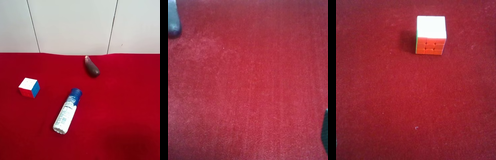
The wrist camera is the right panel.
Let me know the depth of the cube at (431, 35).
386 mm.
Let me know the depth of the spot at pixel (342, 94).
381 mm.
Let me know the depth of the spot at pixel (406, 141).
344 mm.
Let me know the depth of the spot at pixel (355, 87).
390 mm.
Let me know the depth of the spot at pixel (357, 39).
446 mm.
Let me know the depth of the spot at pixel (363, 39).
448 mm.
